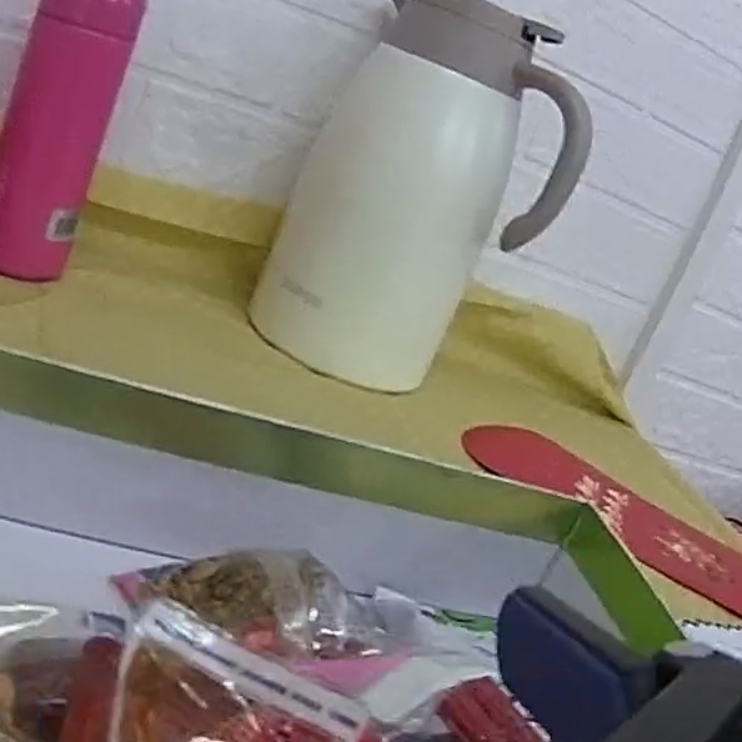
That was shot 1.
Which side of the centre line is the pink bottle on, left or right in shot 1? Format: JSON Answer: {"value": "left"}
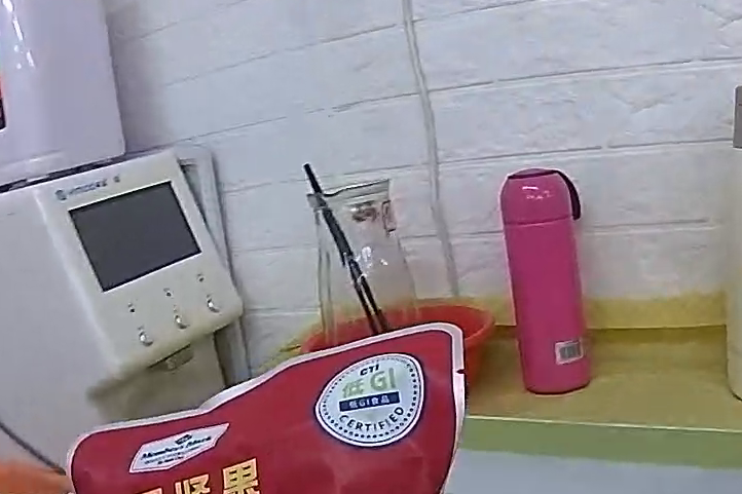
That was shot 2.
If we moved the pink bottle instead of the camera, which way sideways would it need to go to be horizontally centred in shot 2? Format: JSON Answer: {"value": "left"}
